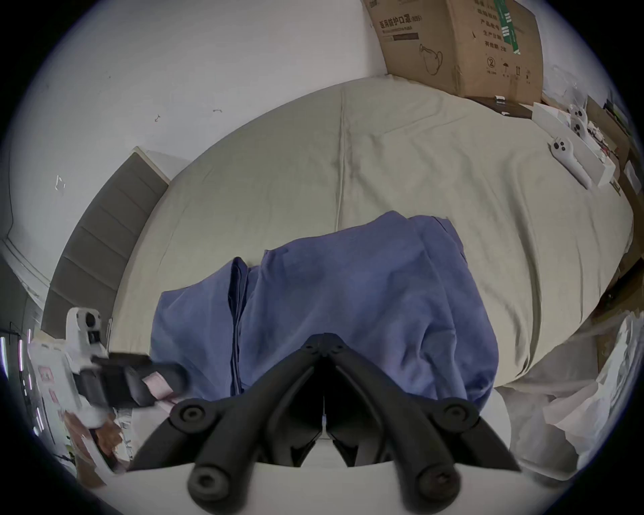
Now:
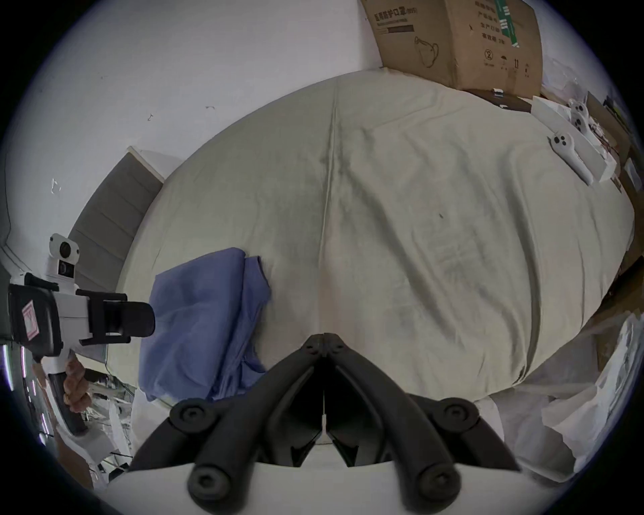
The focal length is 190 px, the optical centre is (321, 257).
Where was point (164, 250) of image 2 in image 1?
[171, 249]
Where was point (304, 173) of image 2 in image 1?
[315, 176]
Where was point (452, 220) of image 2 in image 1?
[457, 222]
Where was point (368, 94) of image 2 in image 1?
[375, 100]
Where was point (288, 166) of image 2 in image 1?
[299, 169]
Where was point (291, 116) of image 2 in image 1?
[299, 120]
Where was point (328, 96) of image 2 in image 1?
[335, 102]
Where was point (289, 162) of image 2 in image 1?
[299, 165]
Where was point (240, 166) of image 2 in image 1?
[250, 168]
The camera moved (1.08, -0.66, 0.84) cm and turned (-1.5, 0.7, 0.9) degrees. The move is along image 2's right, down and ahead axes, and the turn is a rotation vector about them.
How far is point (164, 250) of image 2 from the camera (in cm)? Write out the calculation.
In image 1: (171, 249)
Lens distortion: too large to triangulate
Depth ≈ 37.1 cm
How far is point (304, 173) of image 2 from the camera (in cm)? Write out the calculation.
In image 1: (315, 176)
Lens distortion: small
With the camera's turn undone = (315, 176) rotated by (1.5, -0.7, -0.9) degrees = (311, 170)
Parallax in x = 311 - 304 = 7 px, too small to triangulate
Depth ≈ 28.1 cm
